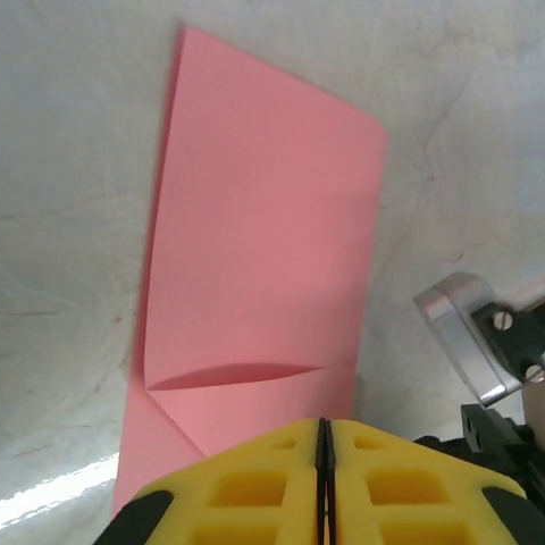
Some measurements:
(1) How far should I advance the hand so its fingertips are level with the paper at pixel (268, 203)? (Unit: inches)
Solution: 3.2 in.
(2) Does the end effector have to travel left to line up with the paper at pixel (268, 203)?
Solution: Yes.
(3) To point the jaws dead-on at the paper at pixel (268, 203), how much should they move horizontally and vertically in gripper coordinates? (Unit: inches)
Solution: Left by 0.8 in; up by 1.0 in.
